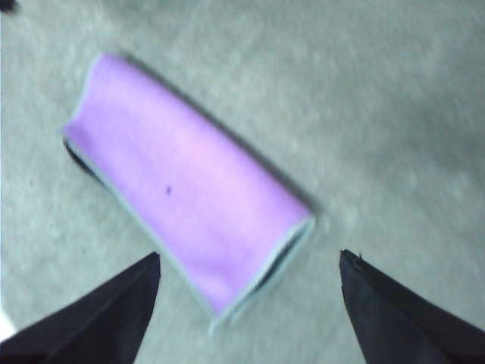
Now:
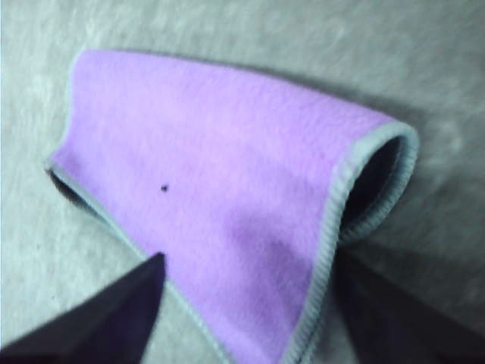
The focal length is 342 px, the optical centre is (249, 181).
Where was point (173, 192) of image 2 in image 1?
[174, 196]
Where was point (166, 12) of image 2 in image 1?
[181, 51]
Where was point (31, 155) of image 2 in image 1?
[18, 96]
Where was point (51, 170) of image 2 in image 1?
[66, 141]
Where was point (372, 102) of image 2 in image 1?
[299, 193]
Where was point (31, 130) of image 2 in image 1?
[18, 71]
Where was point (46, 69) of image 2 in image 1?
[38, 17]
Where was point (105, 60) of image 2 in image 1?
[127, 74]
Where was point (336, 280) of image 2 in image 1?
on the gripper
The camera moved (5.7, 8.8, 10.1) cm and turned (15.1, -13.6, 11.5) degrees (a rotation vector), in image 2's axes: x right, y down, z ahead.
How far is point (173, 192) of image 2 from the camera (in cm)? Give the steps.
Match in image 1: (174, 196)
Lens distortion: small
Without the rotation = (174, 196) rotated by (-15.1, 13.6, -11.5) degrees = (268, 295)
Parallax in y = 295 − 192 = 103 px
Pixels from centre = 295 − 181 = 114 px
Depth = (focal length × move down − pixels from centre × move ahead) ÷ parallax = (342 × 8.8 − 114 × 10.1) ÷ 103 = (3009.6 − 1151.4) ÷ 103 = 1858.2 ÷ 103 = 18.0 cm
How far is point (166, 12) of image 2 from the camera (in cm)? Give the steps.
Match in image 1: (181, 51)
Lens distortion: small
Without the rotation = (181, 51) rotated by (-15.1, 13.6, -11.5) degrees = (251, 155)
Parallax in y = 155 − 12 = 143 px
Pixels from centre = 155 − 181 = -26 px
Depth = (focal length × move down − pixels from centre × move ahead) ÷ parallax = (342 × 8.8 − (-26) × 10.1) ÷ 143 = (3009.6 − (-262.6)) ÷ 143 = 3272.2 ÷ 143 = 22.9 cm
